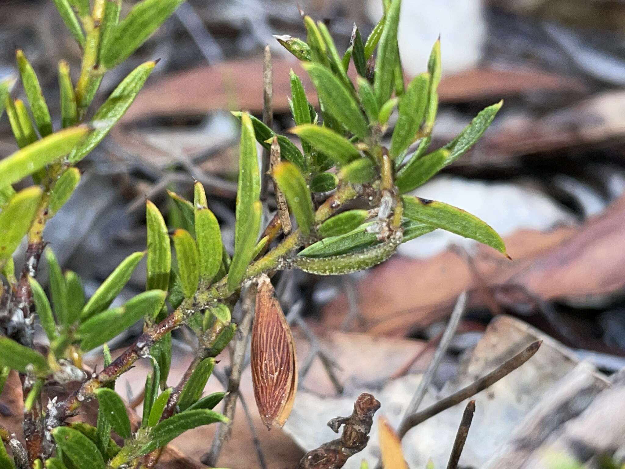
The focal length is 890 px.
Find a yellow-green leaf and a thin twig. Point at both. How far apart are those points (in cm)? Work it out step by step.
Yellow-green leaf: pixel (452, 220), depth: about 7.0 cm
Thin twig: pixel (267, 116), depth: about 10.0 cm
Difference across the image: about 2.0 cm
Depth difference = 10.0 - 7.0 = 3.0 cm
Distance = sqrt(difference across the image^2 + depth difference^2) = sqrt(2.0^2 + 3.0^2) = 3.6 cm
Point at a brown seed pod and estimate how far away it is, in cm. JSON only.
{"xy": [272, 359], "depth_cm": 7.7}
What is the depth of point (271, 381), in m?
0.08
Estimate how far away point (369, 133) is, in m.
0.07
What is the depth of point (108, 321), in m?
0.07
